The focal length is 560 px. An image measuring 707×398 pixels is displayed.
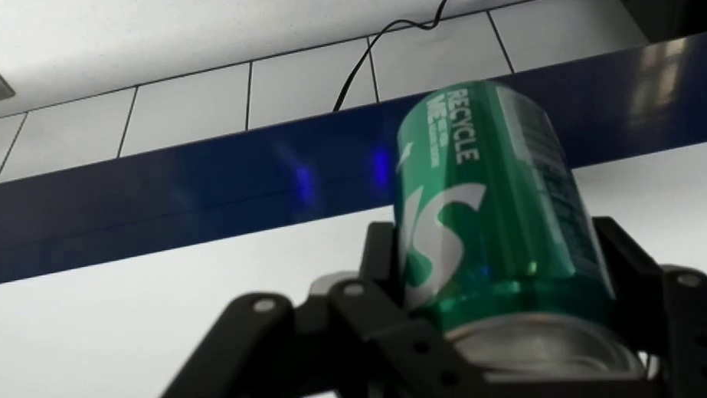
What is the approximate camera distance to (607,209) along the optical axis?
0.27 m

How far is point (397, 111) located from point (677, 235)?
160mm

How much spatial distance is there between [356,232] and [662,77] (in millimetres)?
171

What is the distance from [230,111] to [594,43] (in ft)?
1.85

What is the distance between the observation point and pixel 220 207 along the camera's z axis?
27.9cm

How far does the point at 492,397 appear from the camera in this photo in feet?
0.27

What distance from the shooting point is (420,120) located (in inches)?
6.65

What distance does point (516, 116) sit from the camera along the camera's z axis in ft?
0.52

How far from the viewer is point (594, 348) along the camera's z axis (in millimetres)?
112

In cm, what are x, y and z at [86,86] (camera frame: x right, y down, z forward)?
(-45.6, -19.3, 98.9)

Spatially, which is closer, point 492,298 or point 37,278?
point 492,298

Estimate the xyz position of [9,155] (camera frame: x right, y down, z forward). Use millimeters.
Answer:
(-557, -71, 948)

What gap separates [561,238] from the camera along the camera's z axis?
12.6cm

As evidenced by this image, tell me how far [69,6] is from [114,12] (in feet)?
0.21

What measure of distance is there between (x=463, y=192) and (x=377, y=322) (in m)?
0.04

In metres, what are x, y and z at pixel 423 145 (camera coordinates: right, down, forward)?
(0.020, -0.015, 0.160)

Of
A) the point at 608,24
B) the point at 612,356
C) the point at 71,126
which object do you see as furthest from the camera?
the point at 71,126

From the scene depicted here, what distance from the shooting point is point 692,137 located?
244 millimetres

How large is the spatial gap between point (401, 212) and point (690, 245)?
0.22m

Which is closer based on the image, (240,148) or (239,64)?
(240,148)

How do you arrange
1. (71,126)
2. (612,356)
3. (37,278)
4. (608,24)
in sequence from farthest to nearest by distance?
1. (71,126)
2. (608,24)
3. (37,278)
4. (612,356)

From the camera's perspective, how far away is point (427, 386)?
87 millimetres

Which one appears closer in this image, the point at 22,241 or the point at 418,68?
the point at 22,241
